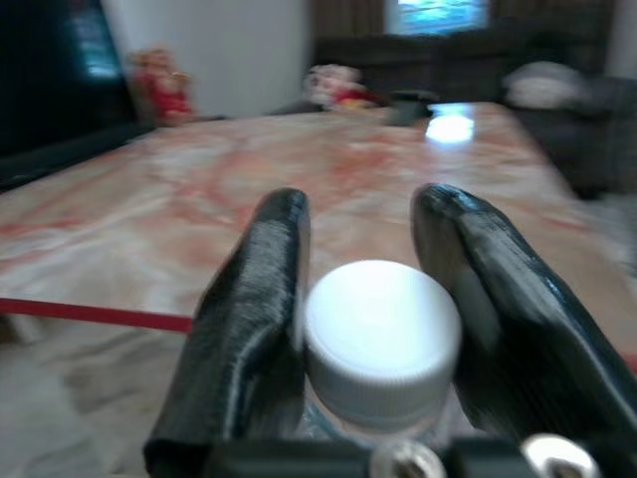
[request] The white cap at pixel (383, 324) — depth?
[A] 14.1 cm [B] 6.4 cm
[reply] B
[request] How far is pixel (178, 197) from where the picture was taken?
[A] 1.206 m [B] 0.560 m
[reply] B
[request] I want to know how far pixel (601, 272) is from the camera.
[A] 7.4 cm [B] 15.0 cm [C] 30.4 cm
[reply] C
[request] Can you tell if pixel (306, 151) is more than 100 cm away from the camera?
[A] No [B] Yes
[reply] A
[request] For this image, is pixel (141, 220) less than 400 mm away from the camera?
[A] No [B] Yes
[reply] A
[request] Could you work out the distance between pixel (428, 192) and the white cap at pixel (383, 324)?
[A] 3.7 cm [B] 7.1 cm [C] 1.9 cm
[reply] A
